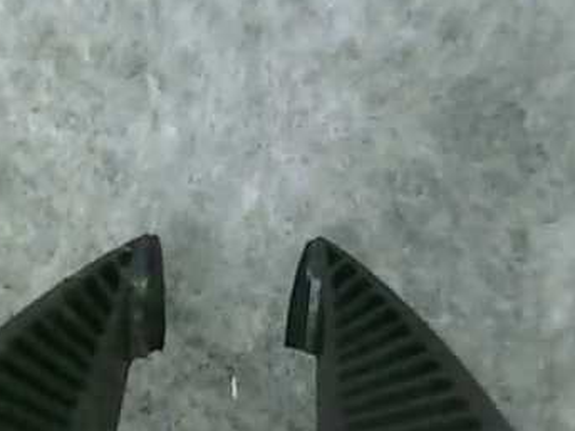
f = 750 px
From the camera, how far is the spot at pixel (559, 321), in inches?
6.1 inches
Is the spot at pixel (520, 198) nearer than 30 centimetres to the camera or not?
Yes
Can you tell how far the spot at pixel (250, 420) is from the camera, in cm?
14.0 centimetres
